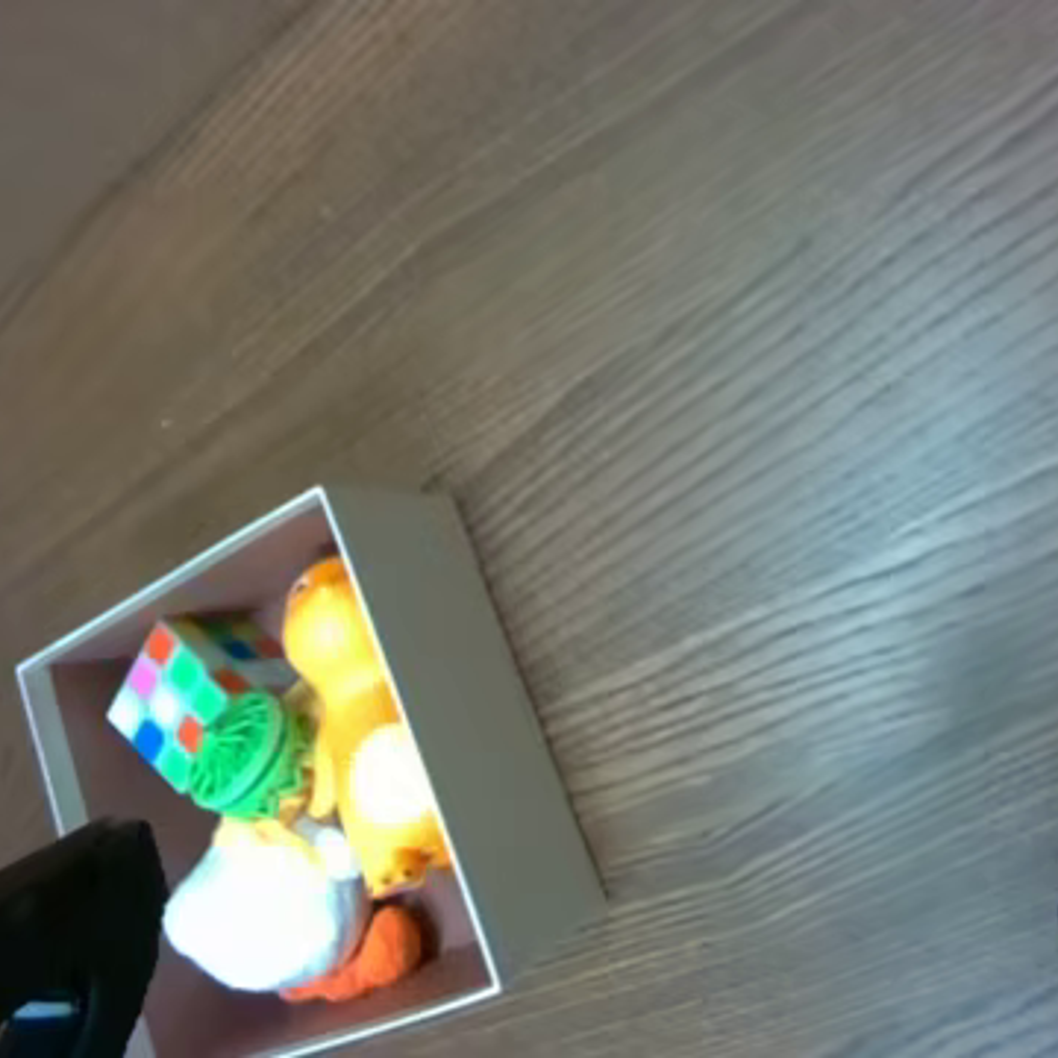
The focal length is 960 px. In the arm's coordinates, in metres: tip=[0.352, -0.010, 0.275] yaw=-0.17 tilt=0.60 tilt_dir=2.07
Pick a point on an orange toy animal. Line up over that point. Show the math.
Orange toy animal: pixel (368, 783)
Going straight down, the gripper lands at: (902, 639)
Offset right in the image ≈ -0.191 m
Offset up in the image ≈ -0.057 m
Image right, in the arm's axes = (cos(yaw), sin(yaw)) = (cos(-0.17), sin(-0.17)) = (0.986, -0.169)
Image up, in the arm's axes = (-sin(yaw), cos(yaw)) = (0.169, 0.986)
Move = offset right × image right + offset up × image up = -0.191 × (0.986, -0.169) + (-0.057) × (0.169, 0.986) = (-0.198, -0.024) m
New position = tip + move = (0.352, -0.010) + (-0.198, -0.024) = (0.154, -0.034) m
Distance to move = √((-0.198)² + (-0.024)²) = 0.199 m
Lined up to begin with (within 0.02 m)? 0.199 ≥ 0.02, so no
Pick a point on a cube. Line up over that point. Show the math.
Cube: pixel (213, 659)
Going straight down, the gripper lands at: (902, 639)
Offset right in the image ≈ -0.295 m
Offset up in the image ≈ -0.016 m
Image right, in the arm's axes = (cos(yaw), sin(yaw)) = (cos(-0.17), sin(-0.17)) = (0.986, -0.169)
Image up, in the arm's axes = (-sin(yaw), cos(yaw)) = (0.169, 0.986)
Move = offset right × image right + offset up × image up = -0.295 × (0.986, -0.169) + (-0.016) × (0.169, 0.986) = (-0.294, 0.034) m
New position = tip + move = (0.352, -0.010) + (-0.294, 0.034) = (0.058, 0.024) m
Distance to move = √((-0.294)² + 0.034²) = 0.296 m
Lined up to begin with (within 0.02 m)? 0.296 ≥ 0.02, so no
